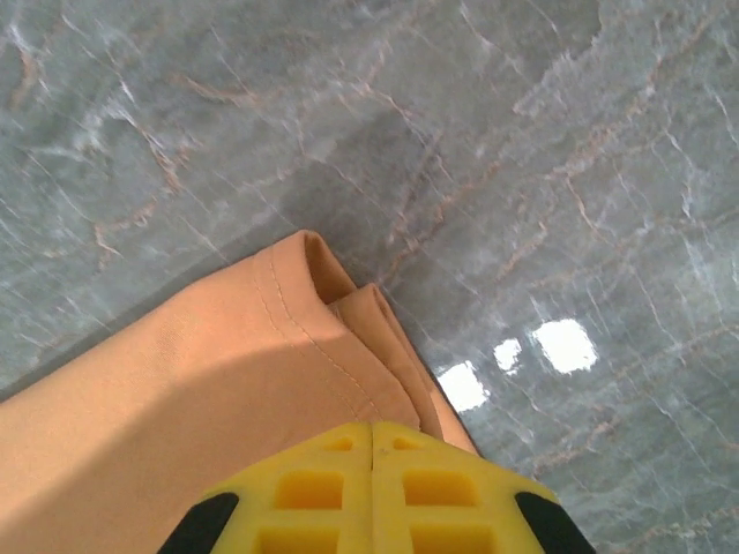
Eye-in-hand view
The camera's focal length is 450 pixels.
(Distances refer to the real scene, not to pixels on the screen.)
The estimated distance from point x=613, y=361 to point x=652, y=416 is 1.0 inches.
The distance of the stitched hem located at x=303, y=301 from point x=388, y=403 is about 1.5 inches.
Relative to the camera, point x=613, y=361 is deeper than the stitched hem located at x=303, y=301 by 0.9 inches.
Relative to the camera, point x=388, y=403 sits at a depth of 4.9 inches.
